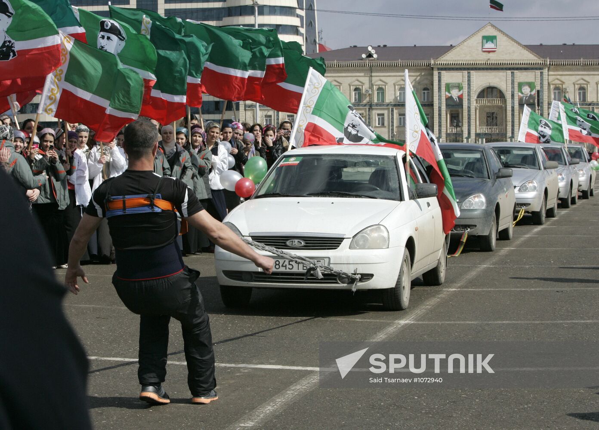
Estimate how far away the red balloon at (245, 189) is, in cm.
1139.8
